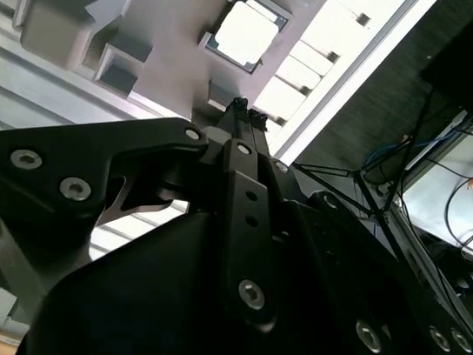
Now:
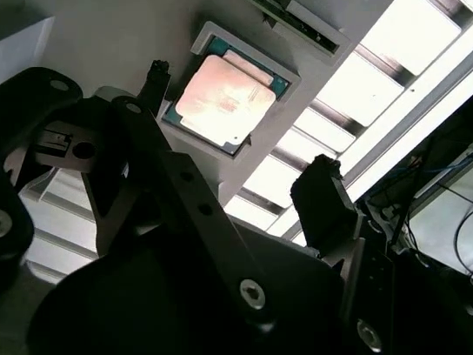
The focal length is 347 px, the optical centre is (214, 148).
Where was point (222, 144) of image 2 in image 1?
[244, 64]
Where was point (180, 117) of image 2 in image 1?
[217, 45]
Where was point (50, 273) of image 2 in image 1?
hidden
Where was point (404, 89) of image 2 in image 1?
[363, 27]
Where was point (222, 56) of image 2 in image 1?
[245, 1]
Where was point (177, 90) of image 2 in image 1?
[216, 25]
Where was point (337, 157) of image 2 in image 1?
[321, 79]
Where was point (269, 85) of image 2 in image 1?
[274, 21]
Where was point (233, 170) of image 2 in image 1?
[251, 85]
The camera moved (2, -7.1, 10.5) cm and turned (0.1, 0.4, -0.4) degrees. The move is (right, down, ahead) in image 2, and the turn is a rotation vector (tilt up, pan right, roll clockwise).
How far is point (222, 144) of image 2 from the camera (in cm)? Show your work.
In image 1: (244, 64)
Lens distortion: small
With the camera's turn undone = (244, 64) rotated by (-0.1, -0.4, 0.4) degrees = (242, 65)
Shift in y = 65 - 144 = -79 px
Pixels from centre = 65 - 148 = -83 px
Depth = (focal length × move down - pixels from centre × move ahead) / shift = (347 × (-7.1) - (-83) × 10.5) / (-79) = (-2463.7 - (-871.5)) / (-79) = -1592.2 / (-79) = 20.2 cm
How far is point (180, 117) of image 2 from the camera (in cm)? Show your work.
In image 1: (217, 45)
Lens distortion: small
With the camera's turn undone = (217, 45) rotated by (-0.1, -0.4, 0.4) degrees = (215, 46)
Shift in y = 46 - 117 = -71 px
Pixels from centre = 46 - 148 = -102 px
Depth = (focal length × move down - pixels from centre × move ahead) / shift = (347 × (-7.1) - (-102) × 10.5) / (-71) = (-2463.7 - (-1071)) / (-71) = -1392.7 / (-71) = 19.6 cm
